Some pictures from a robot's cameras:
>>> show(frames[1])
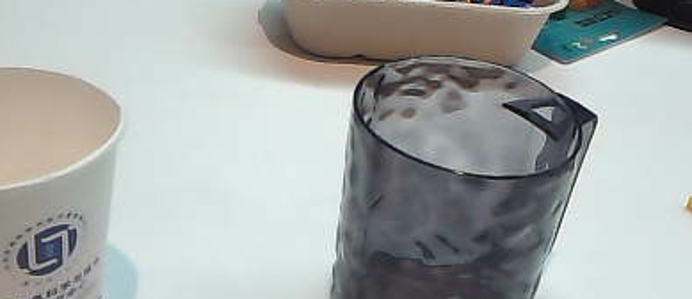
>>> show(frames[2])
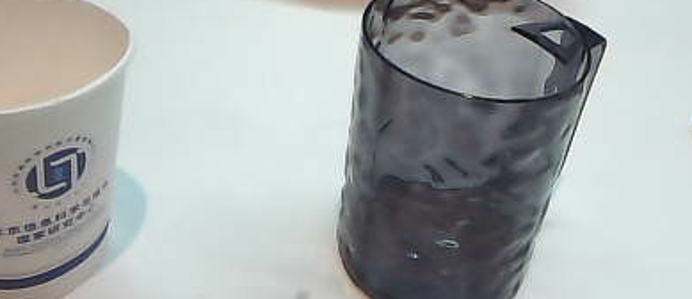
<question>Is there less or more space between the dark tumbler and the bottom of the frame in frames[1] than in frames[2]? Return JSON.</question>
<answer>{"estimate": "less"}</answer>
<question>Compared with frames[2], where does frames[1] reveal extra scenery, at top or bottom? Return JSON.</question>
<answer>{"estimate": "top"}</answer>
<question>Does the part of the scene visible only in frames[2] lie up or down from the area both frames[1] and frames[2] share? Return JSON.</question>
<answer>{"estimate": "down"}</answer>
